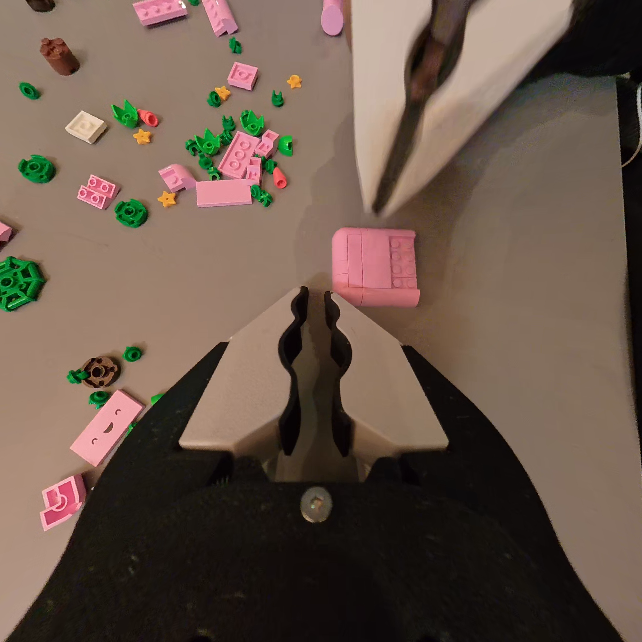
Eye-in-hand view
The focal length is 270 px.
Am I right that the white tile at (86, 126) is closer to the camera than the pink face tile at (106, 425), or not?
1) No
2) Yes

1)

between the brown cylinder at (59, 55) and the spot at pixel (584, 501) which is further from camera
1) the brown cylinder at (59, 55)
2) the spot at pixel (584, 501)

1)

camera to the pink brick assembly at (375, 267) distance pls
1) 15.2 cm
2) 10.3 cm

1)

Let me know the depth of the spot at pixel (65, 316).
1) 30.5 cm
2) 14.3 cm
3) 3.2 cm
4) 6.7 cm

2)

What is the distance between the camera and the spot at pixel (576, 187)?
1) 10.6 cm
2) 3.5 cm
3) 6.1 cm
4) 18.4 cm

4)

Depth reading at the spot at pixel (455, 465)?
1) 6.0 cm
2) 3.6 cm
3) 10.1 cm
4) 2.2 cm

1)

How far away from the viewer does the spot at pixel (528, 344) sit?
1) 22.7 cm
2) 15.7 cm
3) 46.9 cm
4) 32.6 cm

2)

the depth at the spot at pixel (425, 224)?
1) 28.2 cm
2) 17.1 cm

2)

